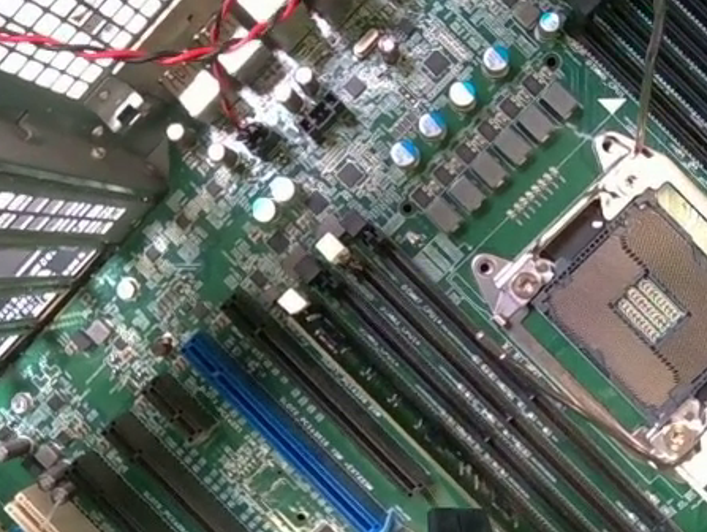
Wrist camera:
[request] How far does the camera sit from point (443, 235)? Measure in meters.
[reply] 0.208 meters
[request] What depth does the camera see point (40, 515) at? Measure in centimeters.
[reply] 21.8 centimeters
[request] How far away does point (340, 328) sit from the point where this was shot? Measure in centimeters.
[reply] 20.8 centimeters
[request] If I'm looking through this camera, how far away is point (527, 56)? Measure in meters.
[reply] 0.202 meters
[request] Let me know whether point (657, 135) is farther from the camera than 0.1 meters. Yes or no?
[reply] Yes
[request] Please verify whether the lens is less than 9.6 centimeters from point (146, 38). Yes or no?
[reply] No
